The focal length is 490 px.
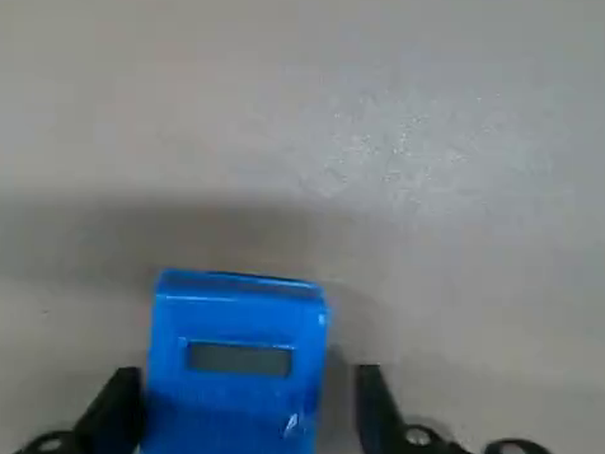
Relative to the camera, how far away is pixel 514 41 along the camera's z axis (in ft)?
0.564

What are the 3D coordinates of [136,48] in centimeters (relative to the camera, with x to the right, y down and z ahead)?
(-5.9, -6.3, 16.8)

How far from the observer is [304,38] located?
0.557 ft

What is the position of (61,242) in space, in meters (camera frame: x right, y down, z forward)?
(-0.086, 0.005, 0.172)

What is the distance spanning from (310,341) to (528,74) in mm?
119

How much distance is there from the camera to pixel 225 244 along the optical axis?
174 mm

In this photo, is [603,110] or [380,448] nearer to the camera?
[380,448]

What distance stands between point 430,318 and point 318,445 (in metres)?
0.061

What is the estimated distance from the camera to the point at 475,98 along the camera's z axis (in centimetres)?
17.3

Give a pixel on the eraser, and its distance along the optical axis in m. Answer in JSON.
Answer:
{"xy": [234, 370], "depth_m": 0.139}

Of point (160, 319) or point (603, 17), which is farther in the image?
point (603, 17)

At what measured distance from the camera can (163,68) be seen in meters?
0.169

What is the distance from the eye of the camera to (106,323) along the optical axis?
174 mm

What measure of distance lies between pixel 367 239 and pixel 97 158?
0.328ft

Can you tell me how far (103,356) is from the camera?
0.574ft

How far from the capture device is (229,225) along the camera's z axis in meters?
0.173

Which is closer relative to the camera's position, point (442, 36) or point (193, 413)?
point (193, 413)

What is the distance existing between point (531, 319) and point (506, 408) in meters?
0.033
